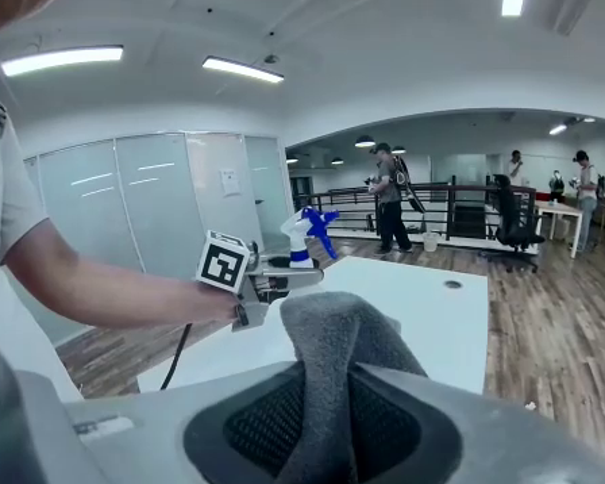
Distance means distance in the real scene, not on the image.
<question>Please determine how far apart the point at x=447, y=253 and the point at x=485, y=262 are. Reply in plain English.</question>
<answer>Roughly 0.57 metres.</answer>
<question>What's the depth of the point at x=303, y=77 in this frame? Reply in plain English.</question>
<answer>3.51 metres from the camera.</answer>
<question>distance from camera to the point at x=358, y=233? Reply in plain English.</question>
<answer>That's 4.13 metres.</answer>
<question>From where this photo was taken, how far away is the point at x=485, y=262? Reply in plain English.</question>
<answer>Somewhere near 2.01 metres.</answer>
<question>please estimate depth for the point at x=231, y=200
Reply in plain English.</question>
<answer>3.69 metres, roughly.</answer>
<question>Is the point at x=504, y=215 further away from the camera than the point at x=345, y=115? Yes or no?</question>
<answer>No</answer>
